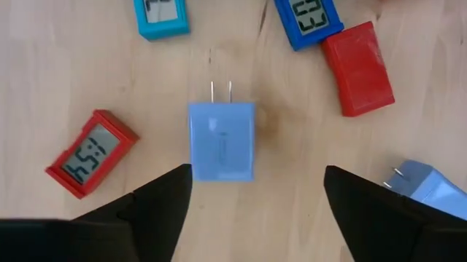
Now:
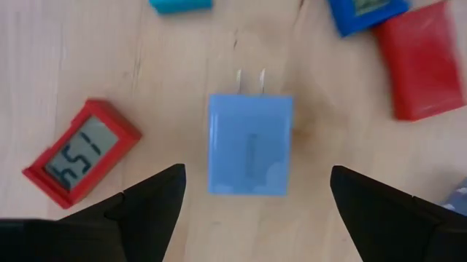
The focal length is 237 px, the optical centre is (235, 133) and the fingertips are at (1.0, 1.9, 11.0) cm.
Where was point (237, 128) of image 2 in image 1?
[210, 129]
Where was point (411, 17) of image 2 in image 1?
[346, 34]
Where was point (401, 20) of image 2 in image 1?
[339, 37]
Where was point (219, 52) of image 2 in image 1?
[197, 67]
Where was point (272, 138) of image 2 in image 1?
[239, 137]
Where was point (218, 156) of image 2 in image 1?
[197, 153]
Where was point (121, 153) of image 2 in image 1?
[123, 153]
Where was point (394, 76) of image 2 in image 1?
[337, 81]
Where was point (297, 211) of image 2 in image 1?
[268, 193]
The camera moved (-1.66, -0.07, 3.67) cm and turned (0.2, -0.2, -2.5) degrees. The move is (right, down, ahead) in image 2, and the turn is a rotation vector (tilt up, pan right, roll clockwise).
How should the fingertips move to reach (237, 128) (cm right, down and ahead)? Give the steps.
Match in image 1: (210, 129)
Lens distortion: small
Corrected for the turn = (210, 129) rotated by (-0.2, 0.2, 2.5) degrees = (211, 129)
Disparity in x = 211 - 237 = -26 px
Pixels from centre = 211 - 235 = -24 px
Depth = (focal length · move right - pixels from centre · move ahead) / disparity = (237 · (-1.66) - (-24) · 3.67) / (-26) = (-393.42 - (-88.08)) / (-26) = -305.34 / (-26) = 11.7 cm
Right of the camera = (x - centre x) · depth / focal length = (237 - 235) · 11.7 / 237 = 0.1 cm
Down from the camera = (y - centre y) · depth / focal length = (128 - 133) · 11.7 / 237 = -0.2 cm
From the fingertips = (right, down, depth) - fingertips = (0.1, -0.2, 11.7) - (1.0, 1.9, 11.0) = (-0.9, -2.1, 0.7) cm
Between the fingers? maybe
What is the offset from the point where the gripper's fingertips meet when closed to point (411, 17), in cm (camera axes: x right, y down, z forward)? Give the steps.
Match in image 1: (346, 34)
Lens distortion: small
Corrected for the turn = (346, 34) rotated by (-0.2, 0.2, 2.5) degrees = (351, 40)
Disparity in x = 351 - 411 = -60 px
Pixels from centre = 351 - 235 = 116 px
Depth = (focal length · move right - pixels from centre · move ahead) / disparity = (237 · (-1.66) - 116 · 3.67) / (-60) = (-393.42 - 425.72) / (-60) = -819.14 / (-60) = 13.7 cm
Right of the camera ≈ 10.3 cm
Down from the camera ≈ -6.8 cm
From the fingertips = (right, down, depth) - fingertips = (10.3, -6.8, 13.7) - (1.0, 1.9, 11.0) = (9.3, -8.7, 2.7) cm
Between the fingers? no
